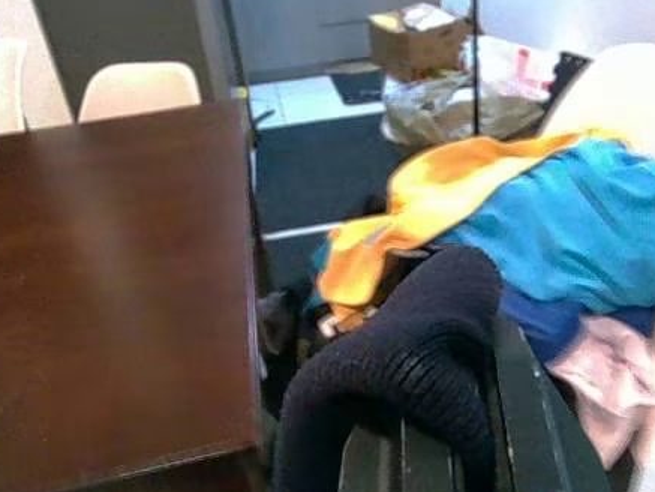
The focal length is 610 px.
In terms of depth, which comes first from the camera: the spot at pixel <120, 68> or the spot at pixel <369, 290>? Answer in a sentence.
The spot at pixel <369, 290> is the nearer one.
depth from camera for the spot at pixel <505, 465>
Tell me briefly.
Around 6.9 cm.
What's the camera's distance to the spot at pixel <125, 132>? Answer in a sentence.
The spot at pixel <125, 132> sits about 92.7 cm away.
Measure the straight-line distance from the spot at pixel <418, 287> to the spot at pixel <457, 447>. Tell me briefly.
Looks like 3.5 cm.
